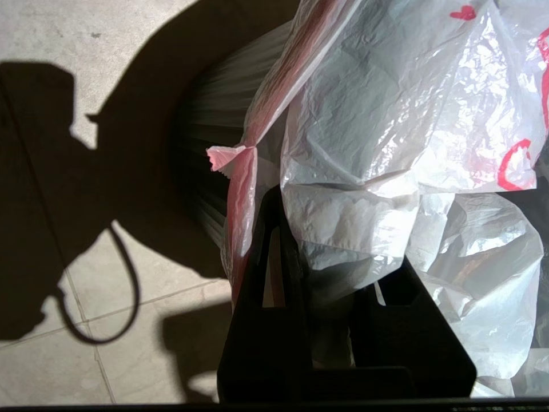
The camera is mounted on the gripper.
Depth to the surface at [180, 337], please. Tell me briefly.
Depth: 16.7 inches.
What's the camera's distance to the surface at [7, 134]? Tell me briefly.
About 12.1 inches from the camera.
Report the point-to-point distance between the surface at [64, 254] and the surface at [8, 370]. Tell me briefly.
4.9 inches or so.
how far away is the surface at [128, 292] from the camera in this shot
Tell me briefly.
About 15.1 inches.
Guess how far the surface at [183, 99] is from the lens. Answer in a sentence.
The surface at [183, 99] sits about 14.2 inches away.
Estimate the camera's range to the surface at [35, 139]. Answer in a sentence.
The surface at [35, 139] sits about 12.5 inches away.
In this image, is the surface at [64, 254] over 30 inches away from the camera?
no
